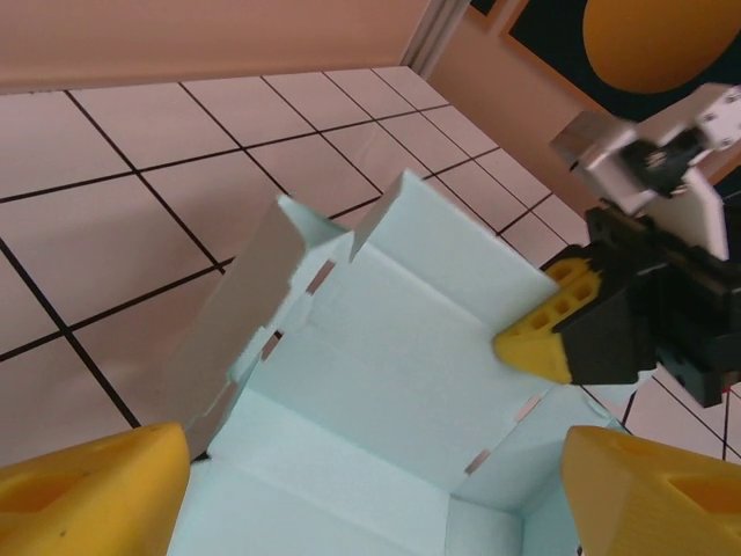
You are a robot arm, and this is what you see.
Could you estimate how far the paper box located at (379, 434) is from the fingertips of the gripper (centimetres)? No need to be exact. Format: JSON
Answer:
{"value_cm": 18}
